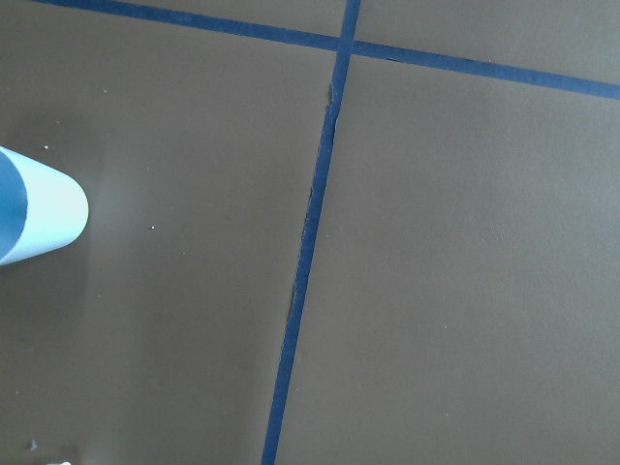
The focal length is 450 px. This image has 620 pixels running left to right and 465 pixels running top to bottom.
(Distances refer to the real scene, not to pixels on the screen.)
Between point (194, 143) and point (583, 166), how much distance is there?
0.283 m

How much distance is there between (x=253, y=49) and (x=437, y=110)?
141mm

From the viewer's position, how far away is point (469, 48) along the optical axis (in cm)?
32.3

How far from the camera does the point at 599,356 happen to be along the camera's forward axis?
323 millimetres

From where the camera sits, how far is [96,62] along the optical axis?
1.084ft

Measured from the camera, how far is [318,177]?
327 millimetres

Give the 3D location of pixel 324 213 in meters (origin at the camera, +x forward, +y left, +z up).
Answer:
(0.328, -0.009, 0.013)

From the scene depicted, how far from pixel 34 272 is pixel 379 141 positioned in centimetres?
27.4

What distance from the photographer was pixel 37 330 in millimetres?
334

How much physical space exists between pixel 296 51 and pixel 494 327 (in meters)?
0.247

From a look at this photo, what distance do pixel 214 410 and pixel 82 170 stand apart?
0.203m

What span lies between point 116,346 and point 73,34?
0.767 feet

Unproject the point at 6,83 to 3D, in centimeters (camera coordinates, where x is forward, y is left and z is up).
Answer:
(33.3, 22.8, 11.0)

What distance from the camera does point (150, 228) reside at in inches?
13.05

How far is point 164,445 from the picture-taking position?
0.333 m

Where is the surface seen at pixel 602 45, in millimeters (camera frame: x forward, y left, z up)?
(320, -209, 134)

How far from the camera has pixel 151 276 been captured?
33.2 cm

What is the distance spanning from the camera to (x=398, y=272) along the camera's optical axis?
12.85 inches
